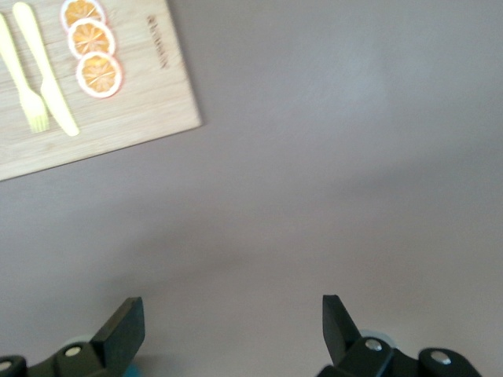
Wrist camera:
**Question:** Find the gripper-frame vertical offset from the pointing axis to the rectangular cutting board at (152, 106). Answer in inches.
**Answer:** up: 5.7 in

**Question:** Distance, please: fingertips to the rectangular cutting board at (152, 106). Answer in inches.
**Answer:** approximately 13.1 in

